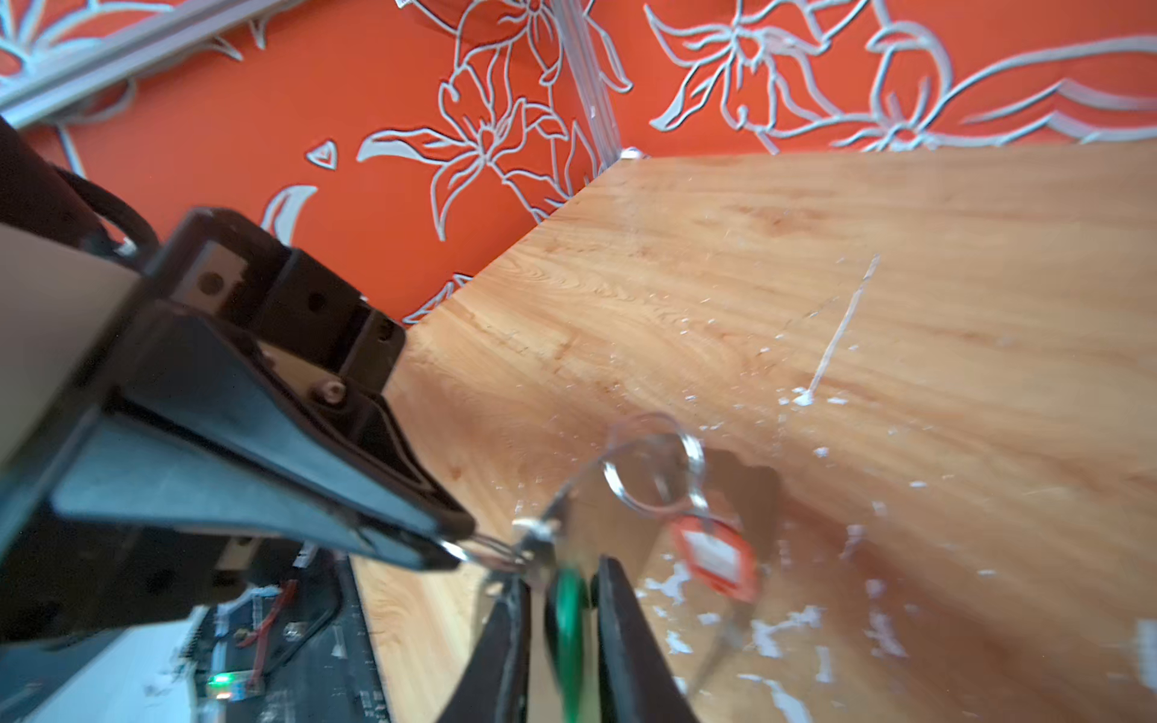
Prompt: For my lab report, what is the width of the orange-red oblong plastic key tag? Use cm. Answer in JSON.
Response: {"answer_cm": 3.7}

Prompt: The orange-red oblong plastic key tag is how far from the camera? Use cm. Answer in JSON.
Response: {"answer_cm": 25.4}

